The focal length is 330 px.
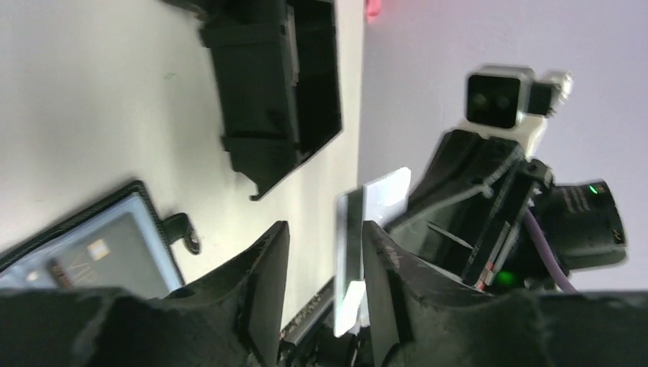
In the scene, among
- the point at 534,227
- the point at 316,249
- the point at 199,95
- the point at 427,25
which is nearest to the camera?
the point at 534,227

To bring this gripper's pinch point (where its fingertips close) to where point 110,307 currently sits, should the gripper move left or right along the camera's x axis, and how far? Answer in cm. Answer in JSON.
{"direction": "left", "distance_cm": 2.1}

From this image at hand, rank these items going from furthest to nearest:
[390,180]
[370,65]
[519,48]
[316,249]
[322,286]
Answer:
1. [370,65]
2. [519,48]
3. [322,286]
4. [316,249]
5. [390,180]

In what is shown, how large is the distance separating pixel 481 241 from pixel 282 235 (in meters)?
0.15

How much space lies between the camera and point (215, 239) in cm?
30.9

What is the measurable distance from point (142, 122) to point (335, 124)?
20.1 centimetres

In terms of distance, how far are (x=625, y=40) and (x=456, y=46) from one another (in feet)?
0.93

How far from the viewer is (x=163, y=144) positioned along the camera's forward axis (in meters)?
0.24

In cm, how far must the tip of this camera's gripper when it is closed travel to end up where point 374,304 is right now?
4.5

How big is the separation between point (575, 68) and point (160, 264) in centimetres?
75.5

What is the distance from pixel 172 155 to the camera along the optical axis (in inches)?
9.97

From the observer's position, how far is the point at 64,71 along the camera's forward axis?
0.18m

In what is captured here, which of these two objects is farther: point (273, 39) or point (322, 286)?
point (322, 286)

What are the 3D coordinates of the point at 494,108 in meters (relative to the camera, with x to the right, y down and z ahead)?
(0.123, -0.056, 0.243)

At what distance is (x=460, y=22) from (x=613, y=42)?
10.64 inches

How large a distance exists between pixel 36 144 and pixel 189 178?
0.11m

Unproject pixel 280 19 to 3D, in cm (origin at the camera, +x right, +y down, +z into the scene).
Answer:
(-3.6, -12.0, 23.8)

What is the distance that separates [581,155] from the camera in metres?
0.63

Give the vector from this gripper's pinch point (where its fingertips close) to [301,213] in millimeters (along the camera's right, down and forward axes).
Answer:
(-39, 24, 331)

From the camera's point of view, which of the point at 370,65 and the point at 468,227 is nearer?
the point at 468,227

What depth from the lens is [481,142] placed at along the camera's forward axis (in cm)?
22.8

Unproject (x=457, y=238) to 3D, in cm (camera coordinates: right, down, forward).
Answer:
(8.2, 3.4, 21.1)

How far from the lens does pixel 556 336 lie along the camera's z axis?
30 millimetres

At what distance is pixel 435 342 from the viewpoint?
0.176ft

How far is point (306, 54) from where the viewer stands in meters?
0.36

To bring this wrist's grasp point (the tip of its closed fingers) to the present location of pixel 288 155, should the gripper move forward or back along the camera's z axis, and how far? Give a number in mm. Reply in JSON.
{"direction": "forward", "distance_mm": 130}

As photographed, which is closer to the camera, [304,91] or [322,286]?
[304,91]
